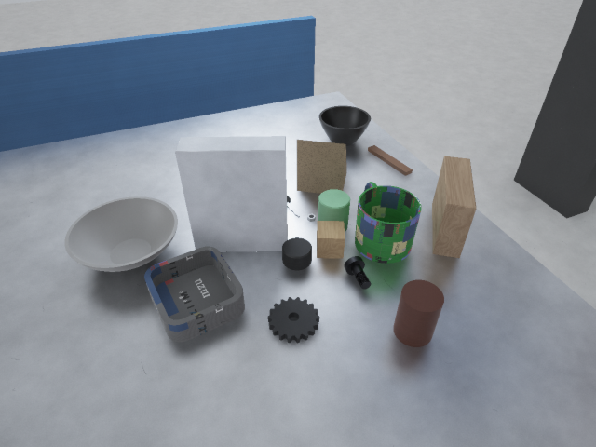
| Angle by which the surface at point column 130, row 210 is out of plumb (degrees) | 40 |
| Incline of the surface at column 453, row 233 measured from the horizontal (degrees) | 90 |
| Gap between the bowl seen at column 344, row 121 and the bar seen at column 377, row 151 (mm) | 22 |
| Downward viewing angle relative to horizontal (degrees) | 40 |
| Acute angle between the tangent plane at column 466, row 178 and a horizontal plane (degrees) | 0 |
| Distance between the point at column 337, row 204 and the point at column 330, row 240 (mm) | 50 |
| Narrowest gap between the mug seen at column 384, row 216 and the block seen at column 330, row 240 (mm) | 15 |
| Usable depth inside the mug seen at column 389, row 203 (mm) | 60 |
